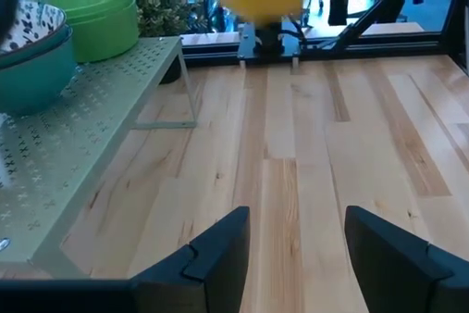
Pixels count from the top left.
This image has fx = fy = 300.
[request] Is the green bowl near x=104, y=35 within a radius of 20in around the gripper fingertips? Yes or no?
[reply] yes
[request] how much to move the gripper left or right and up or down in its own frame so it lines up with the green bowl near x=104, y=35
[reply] left: 7.6in, up: 3.2in
